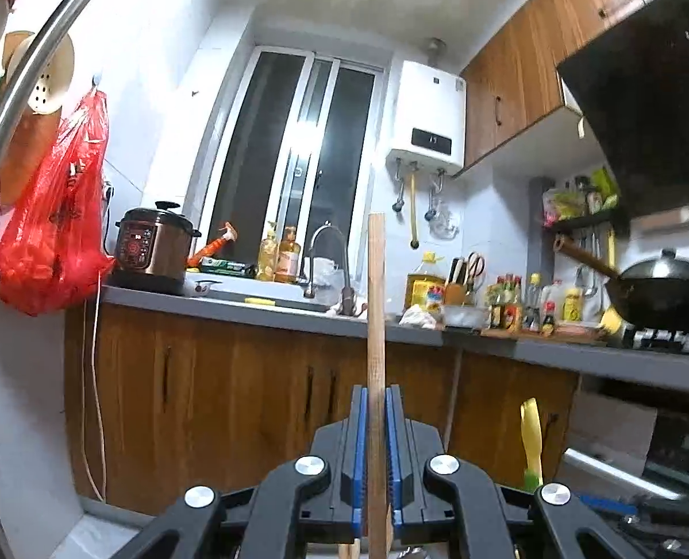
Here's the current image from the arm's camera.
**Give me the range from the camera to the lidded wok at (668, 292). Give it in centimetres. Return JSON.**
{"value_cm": 48.9}

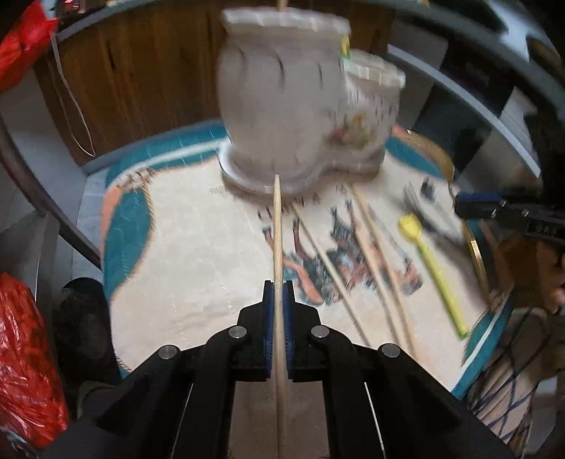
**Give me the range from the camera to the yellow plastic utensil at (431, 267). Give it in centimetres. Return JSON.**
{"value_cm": 18.0}

